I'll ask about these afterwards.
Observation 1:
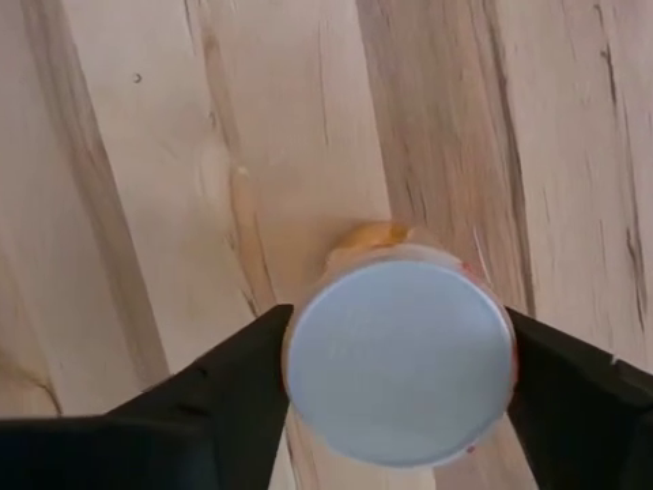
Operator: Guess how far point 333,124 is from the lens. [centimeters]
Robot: 14.2
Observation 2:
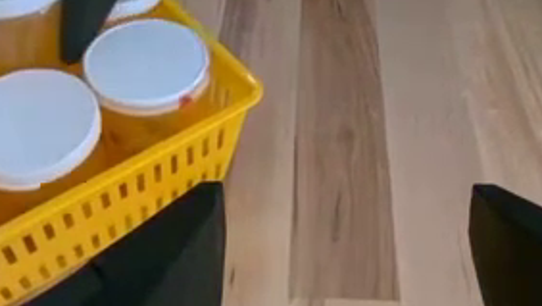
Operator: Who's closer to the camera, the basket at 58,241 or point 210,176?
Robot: basket at 58,241
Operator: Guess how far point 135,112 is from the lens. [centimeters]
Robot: 21.9
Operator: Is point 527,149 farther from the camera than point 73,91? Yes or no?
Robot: Yes.
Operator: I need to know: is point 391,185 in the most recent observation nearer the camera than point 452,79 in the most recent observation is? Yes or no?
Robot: Yes.
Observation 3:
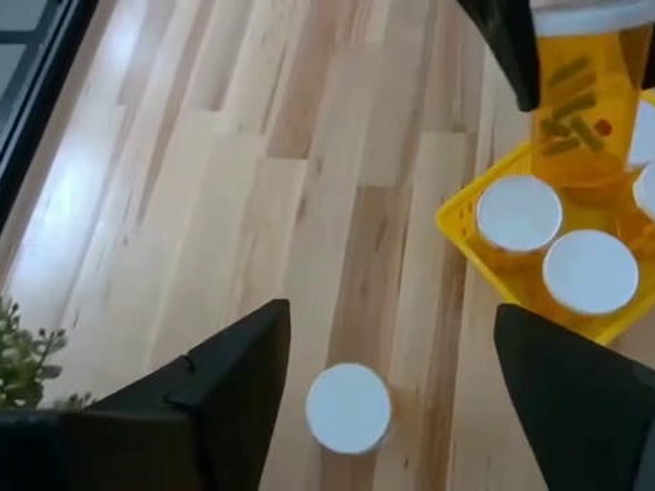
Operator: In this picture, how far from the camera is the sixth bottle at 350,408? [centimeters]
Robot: 22.7
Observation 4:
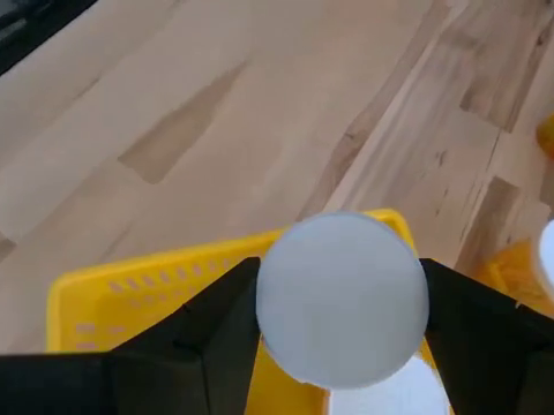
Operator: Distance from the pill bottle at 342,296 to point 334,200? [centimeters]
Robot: 14.8
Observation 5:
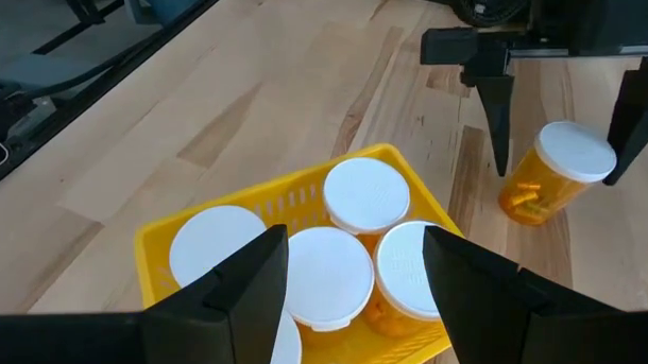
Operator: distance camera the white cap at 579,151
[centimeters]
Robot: 20.8
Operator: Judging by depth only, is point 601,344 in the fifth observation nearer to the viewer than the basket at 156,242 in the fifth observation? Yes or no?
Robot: Yes.
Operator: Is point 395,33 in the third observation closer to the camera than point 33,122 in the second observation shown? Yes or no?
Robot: No.
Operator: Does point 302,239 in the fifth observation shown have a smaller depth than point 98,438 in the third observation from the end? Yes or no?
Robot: No.
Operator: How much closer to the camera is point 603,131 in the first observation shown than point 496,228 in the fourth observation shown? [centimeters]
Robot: 9.6
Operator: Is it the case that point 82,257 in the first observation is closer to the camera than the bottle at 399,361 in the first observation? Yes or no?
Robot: No.
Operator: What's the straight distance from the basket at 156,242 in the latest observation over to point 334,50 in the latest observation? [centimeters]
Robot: 27.9
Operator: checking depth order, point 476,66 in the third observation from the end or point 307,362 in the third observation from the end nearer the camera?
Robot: point 307,362 in the third observation from the end
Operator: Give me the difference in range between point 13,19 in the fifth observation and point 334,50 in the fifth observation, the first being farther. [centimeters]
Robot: 153.9
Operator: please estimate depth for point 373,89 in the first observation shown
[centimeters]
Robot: 13.9
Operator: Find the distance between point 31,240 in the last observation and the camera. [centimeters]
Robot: 22.7
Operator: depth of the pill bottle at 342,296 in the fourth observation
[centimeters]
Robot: 9.2
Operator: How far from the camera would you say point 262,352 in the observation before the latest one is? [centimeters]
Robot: 19.9
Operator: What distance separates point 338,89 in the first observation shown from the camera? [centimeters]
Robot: 14.0
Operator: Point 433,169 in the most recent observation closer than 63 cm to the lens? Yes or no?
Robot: Yes.
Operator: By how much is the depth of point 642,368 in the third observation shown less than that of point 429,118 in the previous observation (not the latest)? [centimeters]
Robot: 19.4
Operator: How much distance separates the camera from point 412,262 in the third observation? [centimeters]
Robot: 31.1
